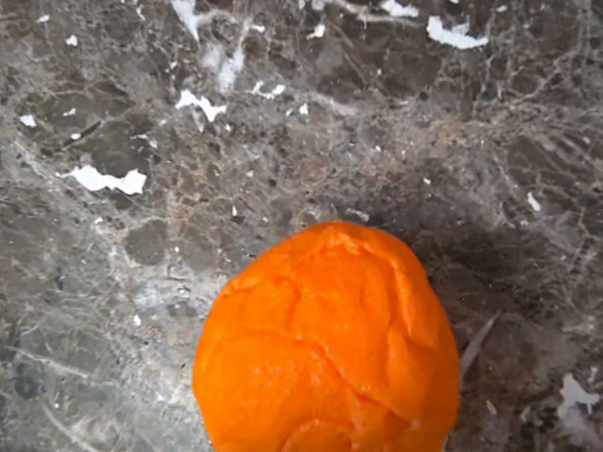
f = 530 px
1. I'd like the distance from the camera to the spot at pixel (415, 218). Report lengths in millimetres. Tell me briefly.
It's about 174 mm away.
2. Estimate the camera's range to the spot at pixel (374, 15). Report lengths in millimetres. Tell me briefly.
Roughly 189 mm from the viewpoint.
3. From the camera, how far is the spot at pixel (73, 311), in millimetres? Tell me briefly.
The depth is 206 mm.
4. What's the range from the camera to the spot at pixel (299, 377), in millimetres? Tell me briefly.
110 mm or so.
